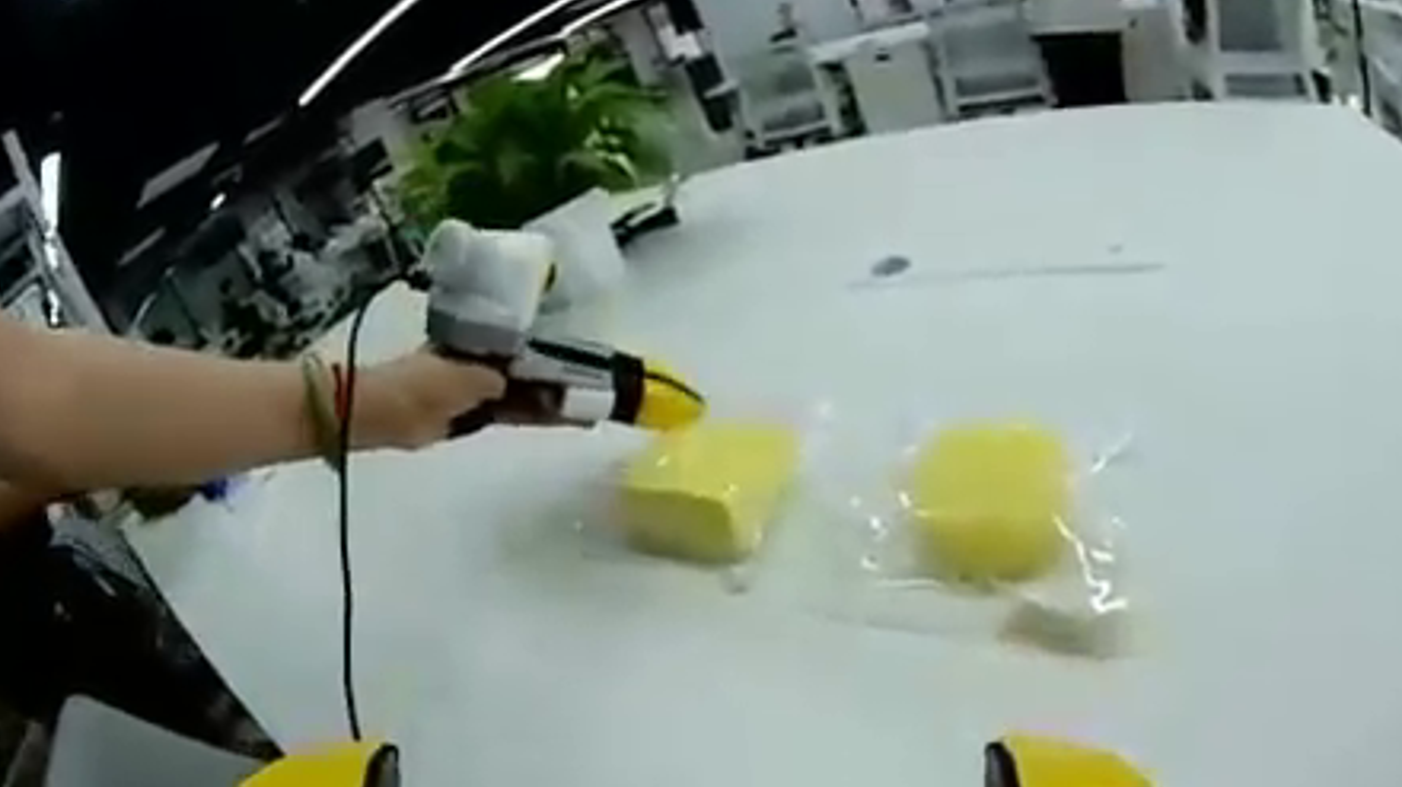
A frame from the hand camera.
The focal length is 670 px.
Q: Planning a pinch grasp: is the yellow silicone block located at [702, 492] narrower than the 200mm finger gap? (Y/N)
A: Y.
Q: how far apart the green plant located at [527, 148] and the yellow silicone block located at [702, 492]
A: I'd say 575mm.
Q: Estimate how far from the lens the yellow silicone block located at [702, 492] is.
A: Close to 361mm.
